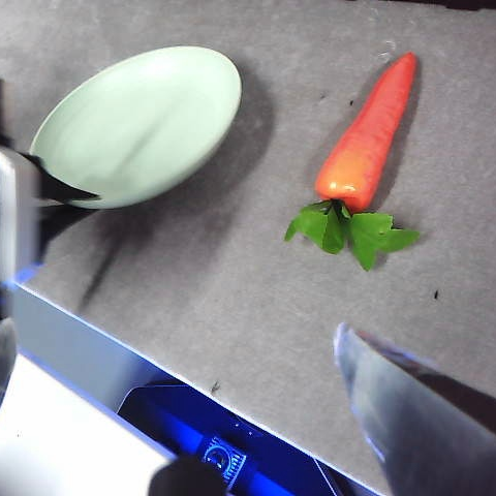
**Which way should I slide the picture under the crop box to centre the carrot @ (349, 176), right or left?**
left

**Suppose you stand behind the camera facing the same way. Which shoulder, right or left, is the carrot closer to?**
right

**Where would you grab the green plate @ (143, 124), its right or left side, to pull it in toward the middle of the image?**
right

